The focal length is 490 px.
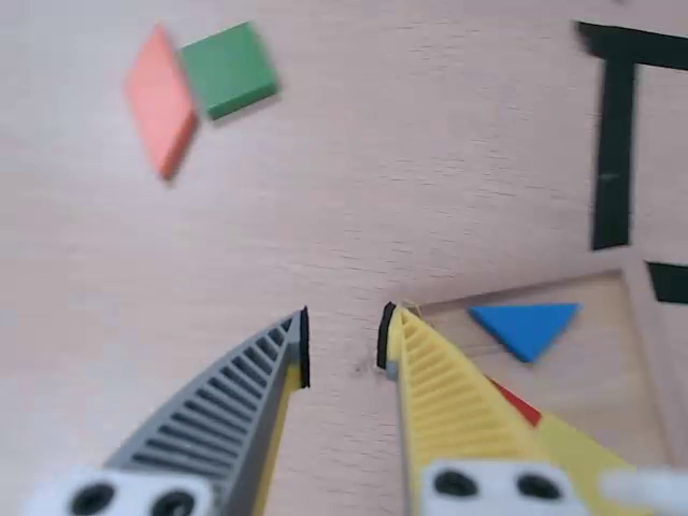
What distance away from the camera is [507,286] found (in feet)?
0.720

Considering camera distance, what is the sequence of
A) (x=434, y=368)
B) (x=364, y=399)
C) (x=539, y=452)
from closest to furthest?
1. (x=539, y=452)
2. (x=434, y=368)
3. (x=364, y=399)

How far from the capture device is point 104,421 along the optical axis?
201 millimetres

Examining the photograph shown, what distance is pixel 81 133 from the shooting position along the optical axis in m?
0.231

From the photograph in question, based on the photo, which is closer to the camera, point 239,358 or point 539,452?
point 539,452

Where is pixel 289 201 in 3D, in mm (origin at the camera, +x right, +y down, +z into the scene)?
(-20, -23, 226)

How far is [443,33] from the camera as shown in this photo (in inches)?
9.58

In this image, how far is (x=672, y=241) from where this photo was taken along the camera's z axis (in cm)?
22.7

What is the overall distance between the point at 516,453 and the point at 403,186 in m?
0.161

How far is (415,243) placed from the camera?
0.223 metres

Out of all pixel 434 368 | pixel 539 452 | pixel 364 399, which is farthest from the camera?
pixel 364 399

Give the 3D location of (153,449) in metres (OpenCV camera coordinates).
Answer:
(-0.029, 0.033, 0.081)

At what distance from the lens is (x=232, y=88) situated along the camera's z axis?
23.1 centimetres

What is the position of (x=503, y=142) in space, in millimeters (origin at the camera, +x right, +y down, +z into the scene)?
(82, -52, 234)

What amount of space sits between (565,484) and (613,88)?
0.739ft

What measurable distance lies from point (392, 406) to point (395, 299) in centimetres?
4.6

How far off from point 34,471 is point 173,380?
65 millimetres

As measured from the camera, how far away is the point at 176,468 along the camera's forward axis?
0.078 m

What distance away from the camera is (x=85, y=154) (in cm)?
22.9

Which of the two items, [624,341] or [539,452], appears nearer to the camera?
[539,452]

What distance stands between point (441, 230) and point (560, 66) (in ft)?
0.340

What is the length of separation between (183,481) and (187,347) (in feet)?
0.467

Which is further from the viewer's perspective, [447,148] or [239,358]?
[447,148]
